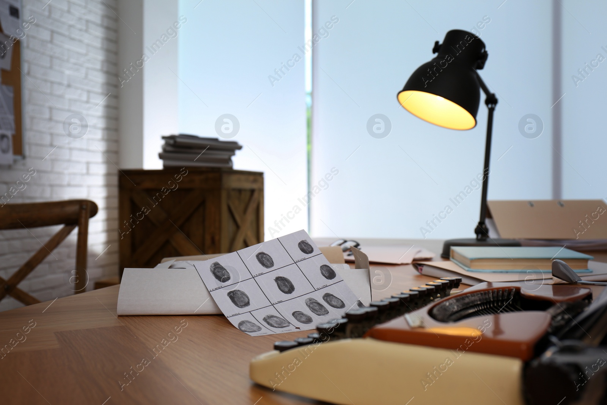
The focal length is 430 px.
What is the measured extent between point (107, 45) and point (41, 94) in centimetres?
65

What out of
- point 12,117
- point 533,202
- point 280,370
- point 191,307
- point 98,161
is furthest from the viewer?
point 98,161

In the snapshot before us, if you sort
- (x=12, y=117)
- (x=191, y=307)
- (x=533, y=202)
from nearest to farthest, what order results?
(x=191, y=307)
(x=533, y=202)
(x=12, y=117)

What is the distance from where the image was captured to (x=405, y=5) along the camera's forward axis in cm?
309

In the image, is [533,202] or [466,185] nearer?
[533,202]

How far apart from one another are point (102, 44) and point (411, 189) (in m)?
2.31

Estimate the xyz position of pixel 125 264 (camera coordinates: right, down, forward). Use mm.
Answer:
(-918, 319, 2191)

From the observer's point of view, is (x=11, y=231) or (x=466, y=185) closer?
(x=11, y=231)

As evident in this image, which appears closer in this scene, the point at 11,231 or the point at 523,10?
the point at 11,231

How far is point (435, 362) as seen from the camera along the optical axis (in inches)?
11.0

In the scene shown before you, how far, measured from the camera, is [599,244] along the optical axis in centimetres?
125

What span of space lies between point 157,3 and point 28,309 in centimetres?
282

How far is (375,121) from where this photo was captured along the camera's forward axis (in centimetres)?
314

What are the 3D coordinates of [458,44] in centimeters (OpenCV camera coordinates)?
(40, -40, 109)

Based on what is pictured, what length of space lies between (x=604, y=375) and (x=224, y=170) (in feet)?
6.37

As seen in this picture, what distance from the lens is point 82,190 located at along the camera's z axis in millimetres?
2604

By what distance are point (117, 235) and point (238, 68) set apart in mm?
1532

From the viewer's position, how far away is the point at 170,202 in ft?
6.93

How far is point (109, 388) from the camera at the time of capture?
13.4 inches

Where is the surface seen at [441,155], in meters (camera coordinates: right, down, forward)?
(0.97, -0.33, 2.98)

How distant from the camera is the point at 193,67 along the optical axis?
10.6 feet

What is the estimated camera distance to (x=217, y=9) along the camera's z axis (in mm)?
3266

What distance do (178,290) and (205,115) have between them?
286cm
